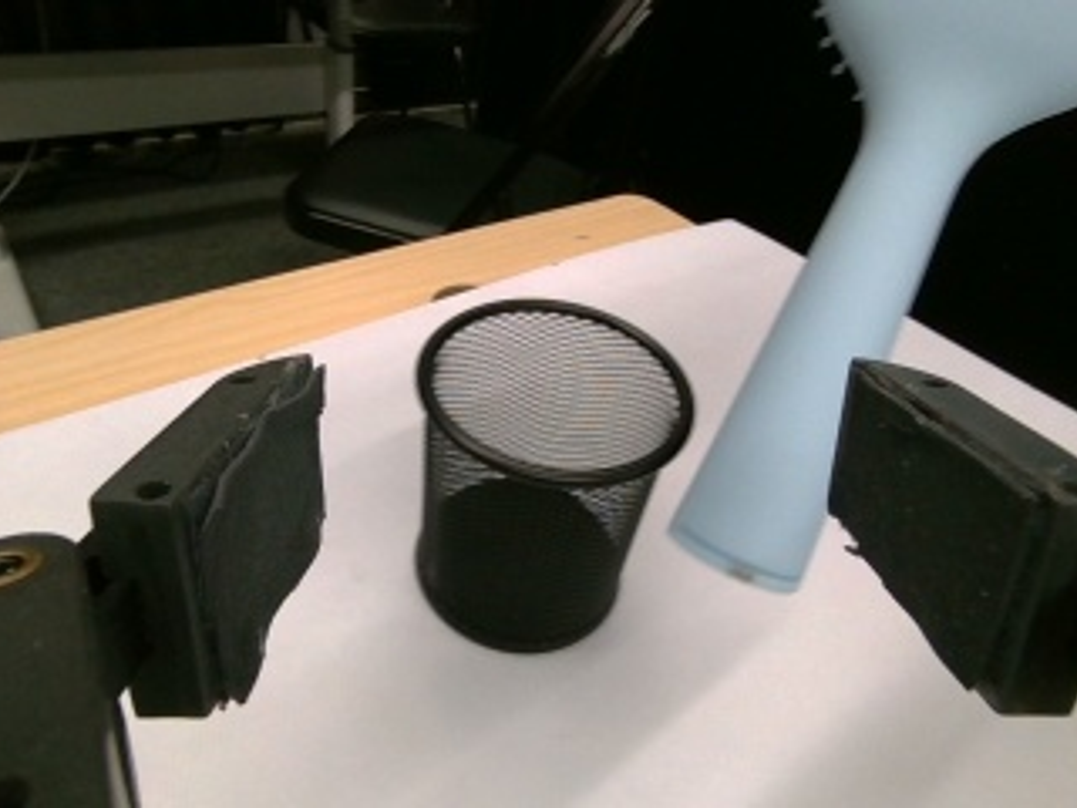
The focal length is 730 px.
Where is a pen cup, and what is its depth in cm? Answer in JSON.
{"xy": [553, 392], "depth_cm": 28.8}
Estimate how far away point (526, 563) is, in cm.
23.7
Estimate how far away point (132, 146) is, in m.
1.94
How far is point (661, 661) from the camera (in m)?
0.28
